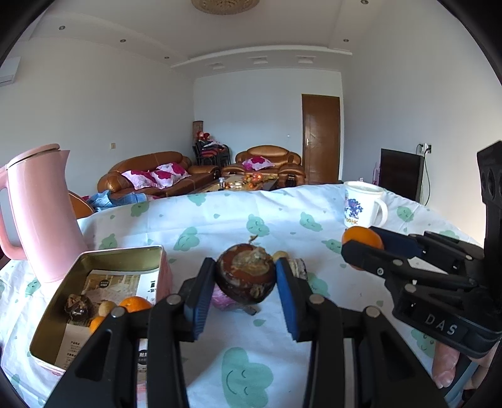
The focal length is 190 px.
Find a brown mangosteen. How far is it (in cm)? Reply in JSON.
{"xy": [246, 273], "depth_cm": 10.5}
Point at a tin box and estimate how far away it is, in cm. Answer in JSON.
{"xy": [104, 282], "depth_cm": 21.9}
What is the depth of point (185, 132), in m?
3.931
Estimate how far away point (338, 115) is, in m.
3.530
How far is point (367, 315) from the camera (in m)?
0.060
